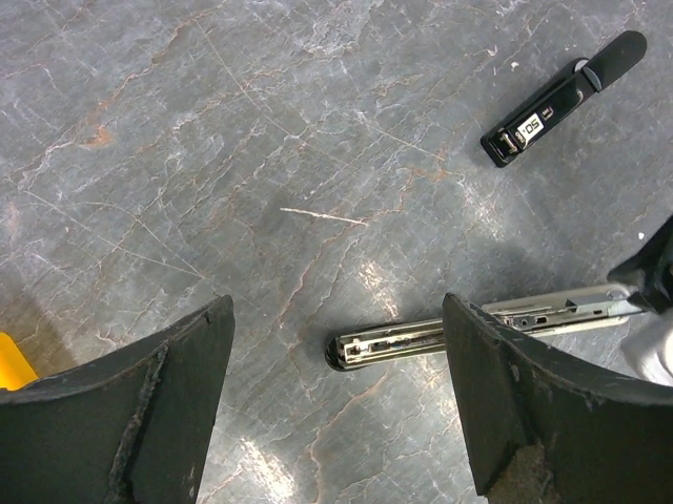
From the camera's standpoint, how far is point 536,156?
1.219ft

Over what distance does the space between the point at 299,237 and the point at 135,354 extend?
0.727 feet

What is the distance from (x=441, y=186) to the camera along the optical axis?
345 millimetres

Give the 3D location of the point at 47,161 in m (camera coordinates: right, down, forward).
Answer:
(-0.198, -0.062, 0.274)

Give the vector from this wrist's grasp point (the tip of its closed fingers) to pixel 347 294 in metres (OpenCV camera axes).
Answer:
(0.006, 0.012, 0.166)

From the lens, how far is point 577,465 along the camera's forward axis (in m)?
0.07

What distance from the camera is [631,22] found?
417 mm

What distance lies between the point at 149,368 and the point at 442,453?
0.969 feet

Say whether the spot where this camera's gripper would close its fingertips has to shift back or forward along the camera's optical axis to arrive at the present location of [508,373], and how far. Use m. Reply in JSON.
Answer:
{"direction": "back", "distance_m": 0.059}

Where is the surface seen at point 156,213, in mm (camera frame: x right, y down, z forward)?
(-131, -28, 288)

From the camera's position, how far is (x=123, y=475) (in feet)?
0.25

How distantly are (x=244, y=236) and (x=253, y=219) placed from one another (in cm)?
1.4

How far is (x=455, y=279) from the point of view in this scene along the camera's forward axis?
1.114ft

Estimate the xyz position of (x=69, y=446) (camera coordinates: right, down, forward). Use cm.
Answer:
(-4.0, 2.9, 6.0)

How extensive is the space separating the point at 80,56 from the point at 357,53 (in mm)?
204

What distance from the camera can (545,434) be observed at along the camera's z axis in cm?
7.4

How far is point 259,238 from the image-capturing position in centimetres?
30.4

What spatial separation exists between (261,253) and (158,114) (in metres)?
0.12

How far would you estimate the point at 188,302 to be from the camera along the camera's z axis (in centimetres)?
28.7

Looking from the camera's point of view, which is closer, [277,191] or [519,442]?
[519,442]

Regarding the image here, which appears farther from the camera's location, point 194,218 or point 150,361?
point 194,218

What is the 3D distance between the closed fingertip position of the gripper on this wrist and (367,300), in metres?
0.17

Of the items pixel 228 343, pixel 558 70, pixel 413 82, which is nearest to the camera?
pixel 228 343

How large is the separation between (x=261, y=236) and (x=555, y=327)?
24.6 cm

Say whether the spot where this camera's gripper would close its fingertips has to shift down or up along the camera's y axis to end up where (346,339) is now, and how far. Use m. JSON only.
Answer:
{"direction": "down", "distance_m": 0.041}

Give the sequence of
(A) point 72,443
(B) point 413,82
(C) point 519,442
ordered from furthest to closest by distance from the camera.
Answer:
(B) point 413,82 → (C) point 519,442 → (A) point 72,443

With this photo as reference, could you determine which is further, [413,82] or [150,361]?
[413,82]
